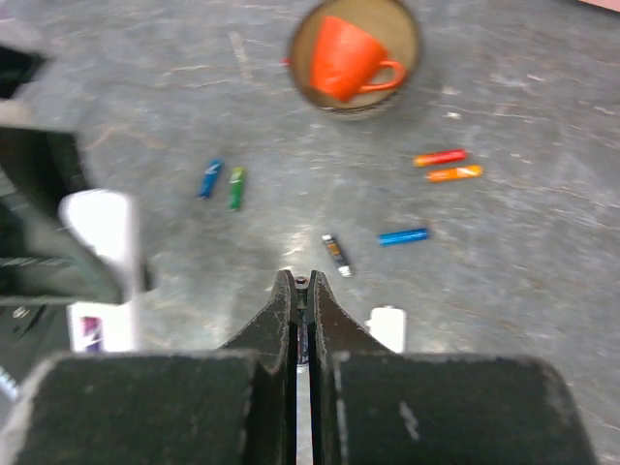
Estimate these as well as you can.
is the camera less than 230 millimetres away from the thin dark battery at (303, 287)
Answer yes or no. Yes
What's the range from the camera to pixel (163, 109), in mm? Approx. 422 millimetres
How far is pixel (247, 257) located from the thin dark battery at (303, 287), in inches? Approx. 9.9 inches
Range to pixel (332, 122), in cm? Approx. 37.2 centimetres
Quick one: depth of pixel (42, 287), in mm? Approx. 223 millimetres
